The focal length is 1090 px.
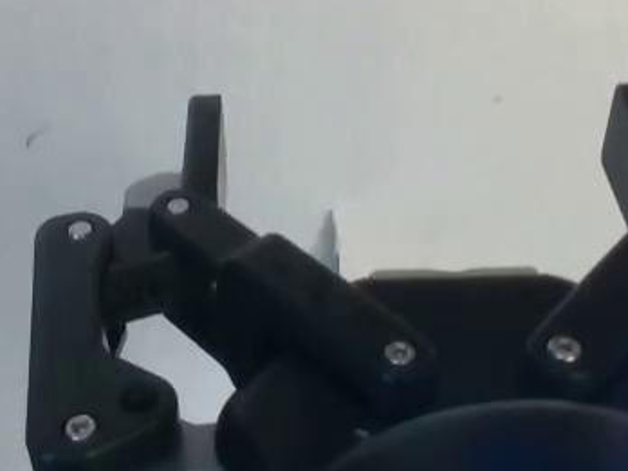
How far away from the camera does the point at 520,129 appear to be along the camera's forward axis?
0.553m

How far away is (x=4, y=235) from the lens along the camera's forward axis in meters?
0.570

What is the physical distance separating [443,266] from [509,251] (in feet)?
0.120

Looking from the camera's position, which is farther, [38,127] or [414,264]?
[414,264]

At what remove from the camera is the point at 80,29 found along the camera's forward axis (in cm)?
49.9

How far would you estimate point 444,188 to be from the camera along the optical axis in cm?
57.3

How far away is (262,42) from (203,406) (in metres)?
0.252

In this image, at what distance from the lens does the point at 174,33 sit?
0.503 m

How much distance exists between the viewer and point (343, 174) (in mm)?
562

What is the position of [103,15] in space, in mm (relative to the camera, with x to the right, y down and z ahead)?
(-95, -99, 495)

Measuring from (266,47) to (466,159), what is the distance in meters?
0.122

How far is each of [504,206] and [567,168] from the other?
3.7 centimetres

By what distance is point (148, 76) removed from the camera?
1.697ft

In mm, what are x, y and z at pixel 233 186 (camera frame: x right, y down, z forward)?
(-41, -25, 561)

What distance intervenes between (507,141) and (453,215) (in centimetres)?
5.1

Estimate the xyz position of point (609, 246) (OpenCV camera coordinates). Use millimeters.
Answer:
(160, 6, 607)

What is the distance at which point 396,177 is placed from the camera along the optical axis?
56.6 centimetres

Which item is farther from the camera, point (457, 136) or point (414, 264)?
point (414, 264)

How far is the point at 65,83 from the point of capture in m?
0.516

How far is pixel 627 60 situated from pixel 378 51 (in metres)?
0.119
